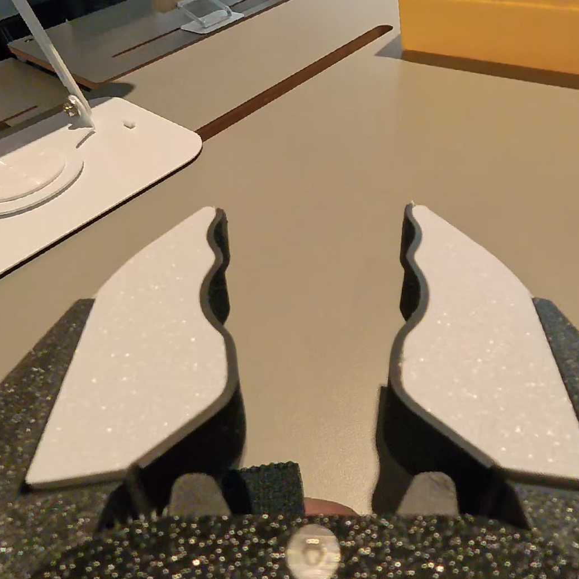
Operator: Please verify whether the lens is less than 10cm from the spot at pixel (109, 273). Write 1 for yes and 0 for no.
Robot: 0
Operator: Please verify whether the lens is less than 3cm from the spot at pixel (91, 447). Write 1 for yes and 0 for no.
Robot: 0
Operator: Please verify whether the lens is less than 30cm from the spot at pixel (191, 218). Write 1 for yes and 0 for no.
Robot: 1
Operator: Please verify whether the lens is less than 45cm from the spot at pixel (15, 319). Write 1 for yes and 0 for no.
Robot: 1
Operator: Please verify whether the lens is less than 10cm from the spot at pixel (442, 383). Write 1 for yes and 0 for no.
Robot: 1
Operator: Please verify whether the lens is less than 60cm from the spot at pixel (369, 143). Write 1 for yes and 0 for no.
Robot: 1
